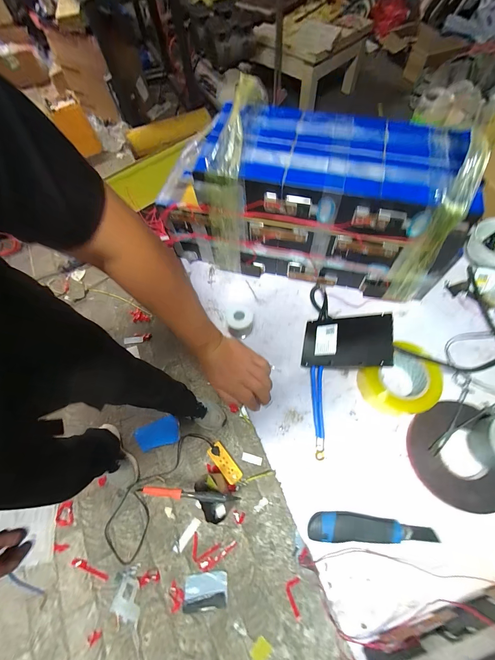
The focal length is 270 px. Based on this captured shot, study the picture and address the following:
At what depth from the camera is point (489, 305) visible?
21.90 inches

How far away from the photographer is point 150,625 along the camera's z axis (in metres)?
0.915

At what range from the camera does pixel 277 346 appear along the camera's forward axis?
0.559 m

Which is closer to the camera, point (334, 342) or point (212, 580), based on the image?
point (334, 342)

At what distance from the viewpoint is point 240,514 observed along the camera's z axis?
40.33 inches

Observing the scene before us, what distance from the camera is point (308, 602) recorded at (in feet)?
3.000

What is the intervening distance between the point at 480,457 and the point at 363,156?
1.765ft

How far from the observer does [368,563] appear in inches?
15.31

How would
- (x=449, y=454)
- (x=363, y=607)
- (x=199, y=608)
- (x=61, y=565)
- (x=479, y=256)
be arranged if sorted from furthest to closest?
(x=61, y=565) → (x=199, y=608) → (x=479, y=256) → (x=449, y=454) → (x=363, y=607)

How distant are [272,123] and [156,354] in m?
1.088

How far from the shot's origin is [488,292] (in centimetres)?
55.7

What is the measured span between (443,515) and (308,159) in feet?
2.014

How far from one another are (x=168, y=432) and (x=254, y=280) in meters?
0.867

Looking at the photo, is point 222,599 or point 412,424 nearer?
point 412,424

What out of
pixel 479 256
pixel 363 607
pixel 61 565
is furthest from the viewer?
pixel 61 565

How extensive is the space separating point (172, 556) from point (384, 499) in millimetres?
940

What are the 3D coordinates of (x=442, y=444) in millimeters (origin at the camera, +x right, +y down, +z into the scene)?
(328, 193, 436)

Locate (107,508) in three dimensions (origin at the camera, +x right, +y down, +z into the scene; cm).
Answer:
(-54.3, 70.3, 108.1)

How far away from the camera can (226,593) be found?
93.6 cm

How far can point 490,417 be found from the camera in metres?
0.432

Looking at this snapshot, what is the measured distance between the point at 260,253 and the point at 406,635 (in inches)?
25.45

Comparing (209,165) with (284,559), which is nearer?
(209,165)

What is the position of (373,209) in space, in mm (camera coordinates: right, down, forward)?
(200, -189, 429)
